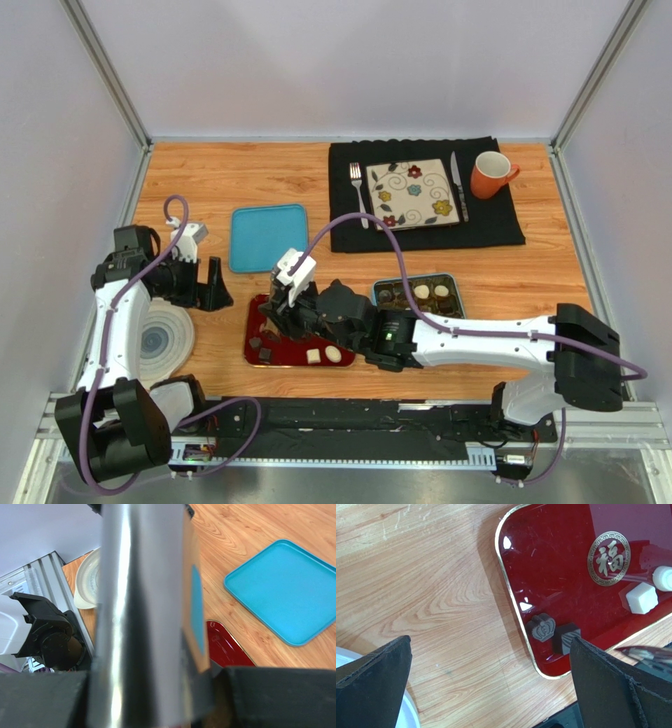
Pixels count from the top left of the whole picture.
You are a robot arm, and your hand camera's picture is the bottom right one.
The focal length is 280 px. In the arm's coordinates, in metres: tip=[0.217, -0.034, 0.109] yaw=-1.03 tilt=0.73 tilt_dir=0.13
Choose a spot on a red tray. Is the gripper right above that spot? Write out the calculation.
Red tray: pixel (549, 534)
Going straight down, the gripper lands at: (450, 606)
Offset right in the picture ~ 0.092 m
Offset up in the picture ~ 0.062 m
Picture right, in the arm's axes = (cos(yaw), sin(yaw)) = (cos(-1.03), sin(-1.03)) = (0.515, -0.857)
Picture up, in the arm's axes = (-sin(yaw), cos(yaw)) = (0.857, 0.515)
Move = offset right * picture right + offset up * picture up = 0.092 * (0.515, -0.857) + 0.062 * (0.857, 0.515) = (0.101, -0.047) m
Goal = tip + move = (0.217, -0.034) + (0.101, -0.047) = (0.318, -0.081) m
Distance to move = sqrt(0.101**2 + (-0.047)**2) = 0.111 m
Lined up (within 0.02 m)? 0.111 >= 0.02, so no
